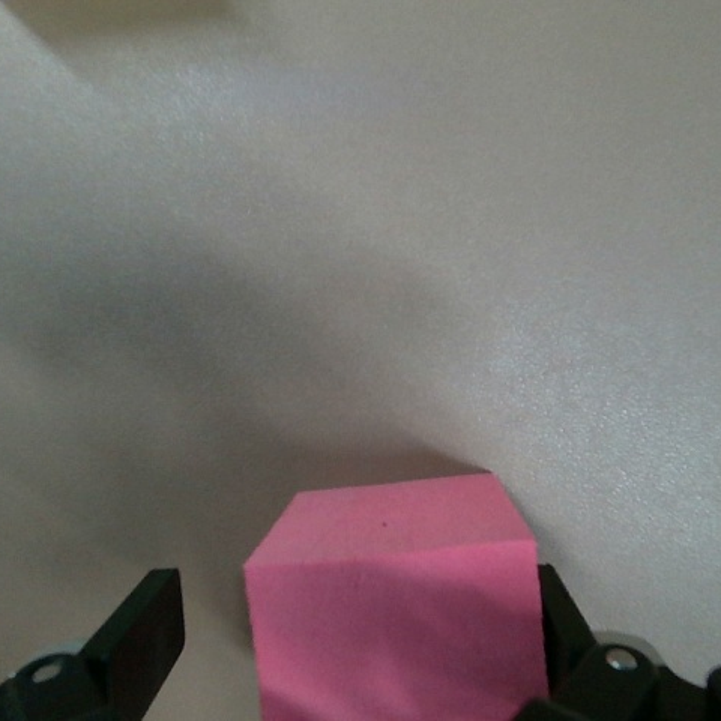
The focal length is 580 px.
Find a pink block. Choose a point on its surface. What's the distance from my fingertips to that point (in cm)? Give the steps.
Where the fingertips would meet: pixel (354, 574), depth ≈ 16.4 cm
Pink block: pixel (394, 594), depth ≈ 11.4 cm
Forward = object depth − fingertip depth = 11.4 − 16.4 = -5.0 cm
Right of the fingertips ≈ 1.1 cm
Down from the fingertips ≈ -1.4 cm
Distance = √(forward² + right² + down²) = √((-5.0)² + 1.1² + (-1.4)²) = 5.3 cm
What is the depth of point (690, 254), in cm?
16.9
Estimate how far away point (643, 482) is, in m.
0.172
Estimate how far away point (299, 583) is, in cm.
11.5
